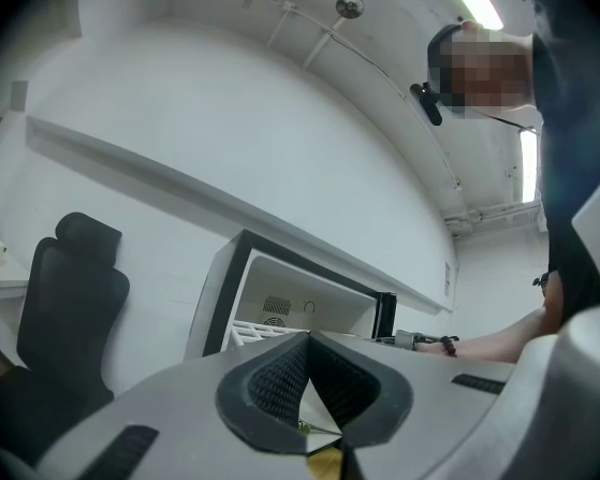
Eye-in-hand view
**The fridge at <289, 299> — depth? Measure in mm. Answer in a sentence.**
In camera coordinates, the fridge at <289, 299> has a depth of 490 mm.

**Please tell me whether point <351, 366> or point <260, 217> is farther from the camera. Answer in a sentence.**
When point <351, 366> and point <260, 217> are compared by camera distance, the farther is point <260, 217>.

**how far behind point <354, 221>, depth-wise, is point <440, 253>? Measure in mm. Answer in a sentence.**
Subtracting the depth of point <354, 221> from that of point <440, 253> gives 871 mm.

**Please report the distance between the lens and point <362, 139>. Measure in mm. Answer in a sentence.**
Point <362, 139> is at a depth of 1376 mm.

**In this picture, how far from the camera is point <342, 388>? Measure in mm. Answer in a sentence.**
Point <342, 388> has a depth from the camera of 61 mm.

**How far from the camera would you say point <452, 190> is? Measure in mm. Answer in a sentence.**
Point <452, 190> has a depth from the camera of 1852 mm.

